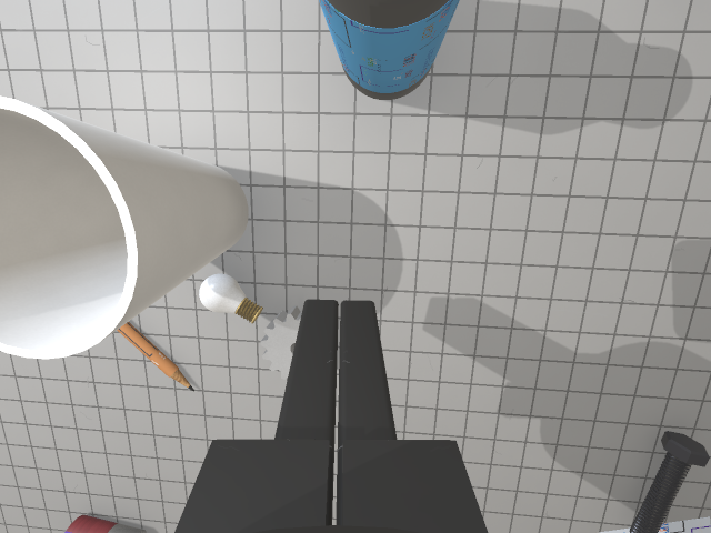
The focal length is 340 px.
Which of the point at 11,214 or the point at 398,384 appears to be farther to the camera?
the point at 398,384

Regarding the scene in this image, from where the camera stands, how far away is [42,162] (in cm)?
12.8

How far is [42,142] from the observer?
12.0 centimetres

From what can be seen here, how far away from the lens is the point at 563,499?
233 millimetres

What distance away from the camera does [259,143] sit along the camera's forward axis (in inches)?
7.63

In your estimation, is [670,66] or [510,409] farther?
[510,409]

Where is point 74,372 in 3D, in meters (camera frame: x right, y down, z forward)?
(-0.196, 0.074, 0.240)

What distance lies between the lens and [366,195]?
0.643 feet

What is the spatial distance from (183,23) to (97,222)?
0.114 m

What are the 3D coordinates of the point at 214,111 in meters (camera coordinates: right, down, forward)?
(-0.078, -0.087, 0.192)

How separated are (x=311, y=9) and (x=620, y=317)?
0.241 meters

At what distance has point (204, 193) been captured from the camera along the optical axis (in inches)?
5.75

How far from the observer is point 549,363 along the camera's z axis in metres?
0.211

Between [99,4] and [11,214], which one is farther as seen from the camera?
[99,4]

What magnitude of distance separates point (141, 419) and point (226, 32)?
0.839 feet

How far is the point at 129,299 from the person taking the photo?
100 millimetres

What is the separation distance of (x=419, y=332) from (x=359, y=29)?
0.162 meters
